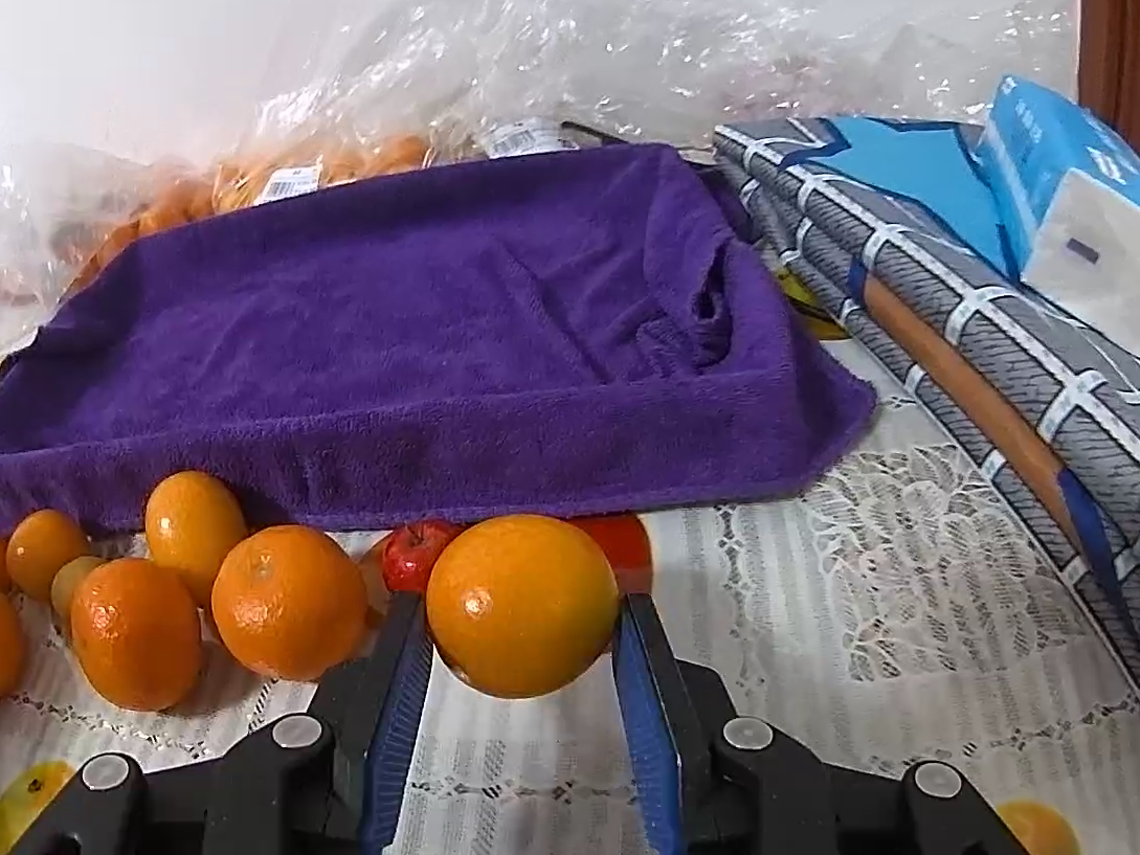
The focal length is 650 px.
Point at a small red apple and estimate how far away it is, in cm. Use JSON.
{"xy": [414, 555], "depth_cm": 15.7}
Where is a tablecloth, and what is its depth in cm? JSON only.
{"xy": [877, 574], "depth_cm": 14.9}
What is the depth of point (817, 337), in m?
0.229
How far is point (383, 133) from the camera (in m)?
0.382
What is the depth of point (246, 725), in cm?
14.5
